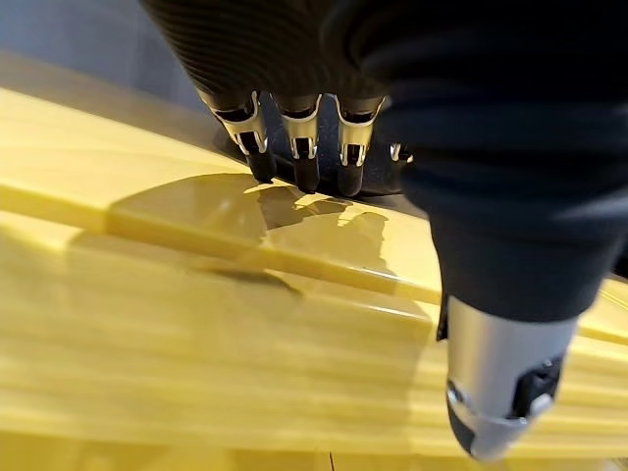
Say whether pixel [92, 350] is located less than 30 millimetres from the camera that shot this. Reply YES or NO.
NO
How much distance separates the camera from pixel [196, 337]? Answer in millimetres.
65 millimetres
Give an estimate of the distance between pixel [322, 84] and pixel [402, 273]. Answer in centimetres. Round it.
6 centimetres
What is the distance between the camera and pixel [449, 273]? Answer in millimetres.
62 millimetres
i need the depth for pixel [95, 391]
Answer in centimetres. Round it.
7 centimetres
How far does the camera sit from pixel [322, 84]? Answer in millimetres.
81 millimetres
